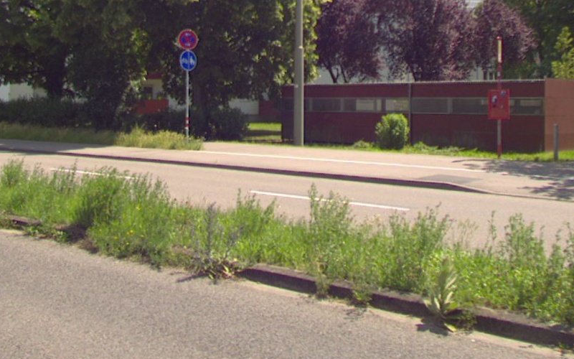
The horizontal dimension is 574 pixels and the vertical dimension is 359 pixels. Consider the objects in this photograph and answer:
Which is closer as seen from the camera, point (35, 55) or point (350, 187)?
point (350, 187)

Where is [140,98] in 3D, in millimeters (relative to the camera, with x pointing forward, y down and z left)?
(31345, -3475, 6518)

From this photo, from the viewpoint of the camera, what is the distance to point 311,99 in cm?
2823

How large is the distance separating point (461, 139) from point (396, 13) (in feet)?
48.0

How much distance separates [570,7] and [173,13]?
99.9 feet

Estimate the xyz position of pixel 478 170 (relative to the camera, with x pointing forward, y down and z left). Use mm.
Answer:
(16433, -223, -4304)

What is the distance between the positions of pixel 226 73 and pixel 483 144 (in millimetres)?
10995

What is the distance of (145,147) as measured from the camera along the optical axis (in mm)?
22767

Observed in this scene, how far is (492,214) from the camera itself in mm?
10613

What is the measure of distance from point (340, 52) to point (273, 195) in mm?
28187

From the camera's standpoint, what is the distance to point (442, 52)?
118 ft

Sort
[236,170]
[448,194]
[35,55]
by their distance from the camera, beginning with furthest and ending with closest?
1. [35,55]
2. [236,170]
3. [448,194]

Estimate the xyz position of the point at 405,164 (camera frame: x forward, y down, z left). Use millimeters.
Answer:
(17935, -386, -2923)

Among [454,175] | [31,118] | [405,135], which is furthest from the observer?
[31,118]

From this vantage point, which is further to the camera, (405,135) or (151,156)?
(405,135)

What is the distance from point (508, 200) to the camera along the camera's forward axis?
12.6 metres

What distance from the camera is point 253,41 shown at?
3026 centimetres

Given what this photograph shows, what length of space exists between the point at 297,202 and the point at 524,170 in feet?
23.9

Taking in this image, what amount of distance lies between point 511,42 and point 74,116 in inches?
888

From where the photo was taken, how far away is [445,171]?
1632cm

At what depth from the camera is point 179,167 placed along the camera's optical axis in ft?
59.3

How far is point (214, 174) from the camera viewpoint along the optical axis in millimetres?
16500

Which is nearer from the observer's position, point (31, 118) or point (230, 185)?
point (230, 185)
